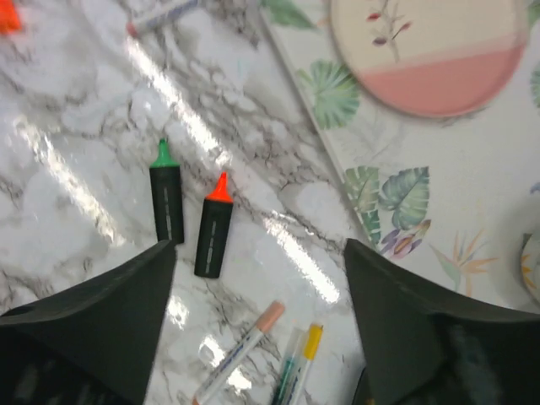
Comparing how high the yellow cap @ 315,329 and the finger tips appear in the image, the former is lower.
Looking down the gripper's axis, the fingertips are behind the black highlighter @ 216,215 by 108 mm.
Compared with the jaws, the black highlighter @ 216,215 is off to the left.
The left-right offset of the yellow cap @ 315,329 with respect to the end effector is 49 mm to the right.
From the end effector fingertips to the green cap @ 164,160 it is 187 mm.
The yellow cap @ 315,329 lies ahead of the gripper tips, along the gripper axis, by 33 mm.
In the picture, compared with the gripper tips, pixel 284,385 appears lower.
